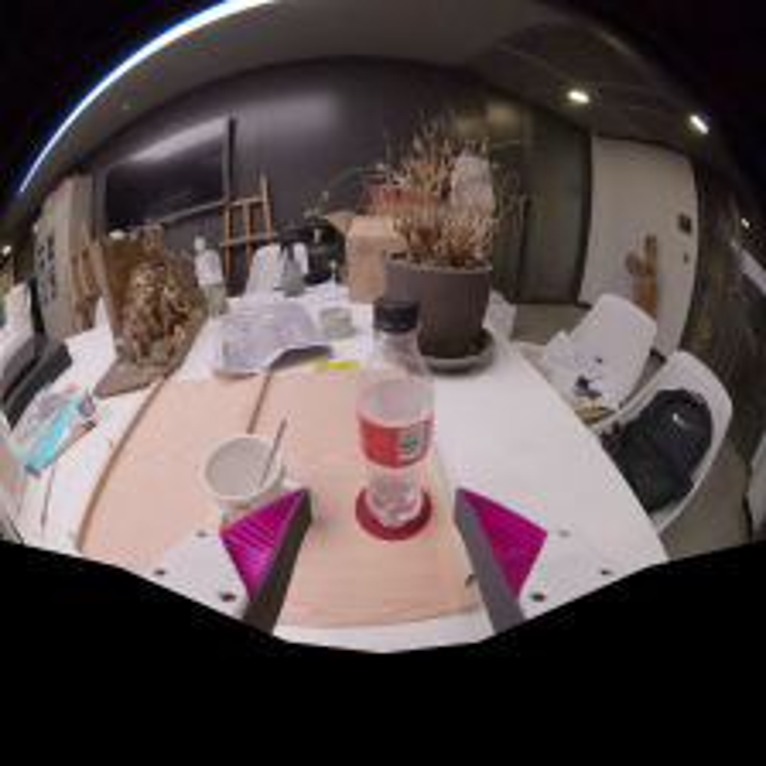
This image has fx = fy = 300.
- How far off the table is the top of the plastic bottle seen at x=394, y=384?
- It reaches 24.8 cm.
